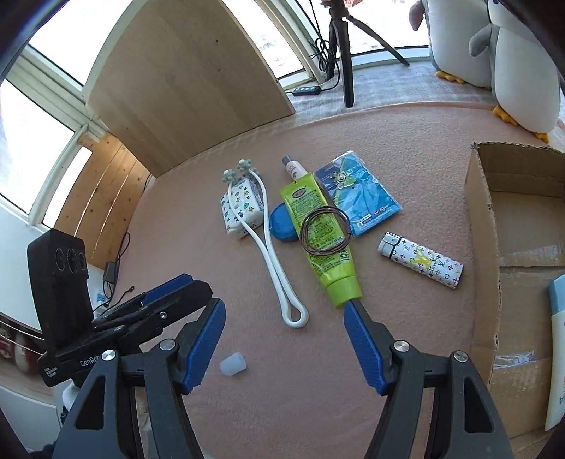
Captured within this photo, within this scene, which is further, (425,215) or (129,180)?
(129,180)

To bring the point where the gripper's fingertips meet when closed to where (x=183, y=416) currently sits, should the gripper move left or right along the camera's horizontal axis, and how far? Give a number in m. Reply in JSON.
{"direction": "left", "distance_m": 0.030}

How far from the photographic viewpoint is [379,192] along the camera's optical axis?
209 mm

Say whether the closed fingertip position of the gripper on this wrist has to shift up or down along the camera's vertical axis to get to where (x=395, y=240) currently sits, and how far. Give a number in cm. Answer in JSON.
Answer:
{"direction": "up", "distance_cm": 4.1}

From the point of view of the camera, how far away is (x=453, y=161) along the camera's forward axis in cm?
17.6

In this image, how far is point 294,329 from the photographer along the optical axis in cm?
20.6

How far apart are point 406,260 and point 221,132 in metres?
0.456

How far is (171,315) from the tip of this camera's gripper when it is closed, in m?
0.074

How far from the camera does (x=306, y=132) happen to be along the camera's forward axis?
0.317 metres

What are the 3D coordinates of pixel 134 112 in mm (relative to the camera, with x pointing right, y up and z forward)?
(-403, 360, 403)

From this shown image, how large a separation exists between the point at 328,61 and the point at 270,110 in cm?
15.8

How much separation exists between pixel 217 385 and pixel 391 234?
0.261 meters

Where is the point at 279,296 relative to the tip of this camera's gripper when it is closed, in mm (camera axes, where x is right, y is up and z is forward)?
(-5, -13, 79)

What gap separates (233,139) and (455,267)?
1.531 ft

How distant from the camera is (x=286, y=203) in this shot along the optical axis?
247mm

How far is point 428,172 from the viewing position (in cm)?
19.0

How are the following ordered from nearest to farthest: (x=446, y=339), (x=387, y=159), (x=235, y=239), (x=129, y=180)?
(x=446, y=339)
(x=387, y=159)
(x=235, y=239)
(x=129, y=180)

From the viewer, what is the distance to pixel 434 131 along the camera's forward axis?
0.655ft

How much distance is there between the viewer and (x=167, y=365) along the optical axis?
0.199 feet

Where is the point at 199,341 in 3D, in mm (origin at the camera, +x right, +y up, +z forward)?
(-34, -40, 78)

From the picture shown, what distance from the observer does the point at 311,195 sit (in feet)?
0.754

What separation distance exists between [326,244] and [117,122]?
2.306ft

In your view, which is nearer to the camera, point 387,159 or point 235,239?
point 387,159

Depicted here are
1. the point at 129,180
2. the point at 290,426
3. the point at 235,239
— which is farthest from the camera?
the point at 129,180

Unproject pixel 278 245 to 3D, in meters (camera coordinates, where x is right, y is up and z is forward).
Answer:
(-0.007, 0.000, 0.258)

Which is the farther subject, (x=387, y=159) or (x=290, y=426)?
(x=387, y=159)

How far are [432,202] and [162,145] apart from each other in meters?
0.641
